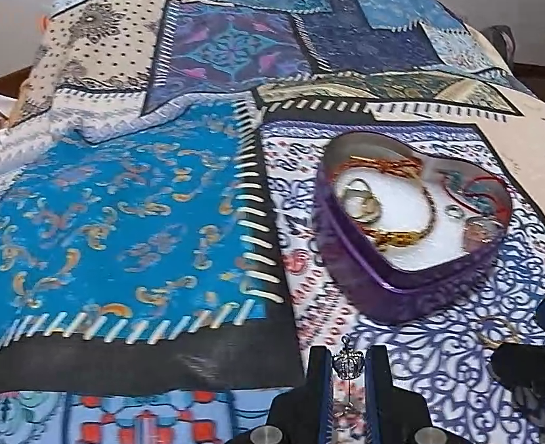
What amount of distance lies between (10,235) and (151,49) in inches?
14.78

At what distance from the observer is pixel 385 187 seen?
7.94 inches

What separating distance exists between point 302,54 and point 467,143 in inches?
11.54

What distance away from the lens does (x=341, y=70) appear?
46.6 cm

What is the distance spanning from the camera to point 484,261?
0.166 meters

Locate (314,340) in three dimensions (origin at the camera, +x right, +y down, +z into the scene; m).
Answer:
(0.018, 0.052, 0.173)

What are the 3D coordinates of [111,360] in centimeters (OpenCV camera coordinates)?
(-7.0, 5.6, 15.5)

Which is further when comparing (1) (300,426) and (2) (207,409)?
(2) (207,409)

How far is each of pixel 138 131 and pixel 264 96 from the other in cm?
12.6

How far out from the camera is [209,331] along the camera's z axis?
6.73 inches

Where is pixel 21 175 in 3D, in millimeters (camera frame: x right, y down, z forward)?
(-211, -42, 288)

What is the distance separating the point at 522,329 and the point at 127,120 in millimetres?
404

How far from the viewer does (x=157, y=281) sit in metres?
0.195

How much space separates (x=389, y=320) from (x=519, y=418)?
0.071 meters

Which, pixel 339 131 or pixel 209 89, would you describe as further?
pixel 209 89

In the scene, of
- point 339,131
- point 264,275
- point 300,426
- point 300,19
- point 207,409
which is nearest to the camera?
point 300,426

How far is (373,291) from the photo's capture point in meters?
0.157

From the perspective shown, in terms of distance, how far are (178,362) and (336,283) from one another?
0.266 ft

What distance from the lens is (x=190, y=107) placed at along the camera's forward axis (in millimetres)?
369

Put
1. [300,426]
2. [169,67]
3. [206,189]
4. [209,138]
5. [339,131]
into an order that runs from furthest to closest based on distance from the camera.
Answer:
[169,67] > [209,138] > [339,131] > [206,189] > [300,426]

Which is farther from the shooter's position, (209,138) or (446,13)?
(446,13)

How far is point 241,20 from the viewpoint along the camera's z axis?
55.0 cm

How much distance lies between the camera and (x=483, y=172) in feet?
0.647
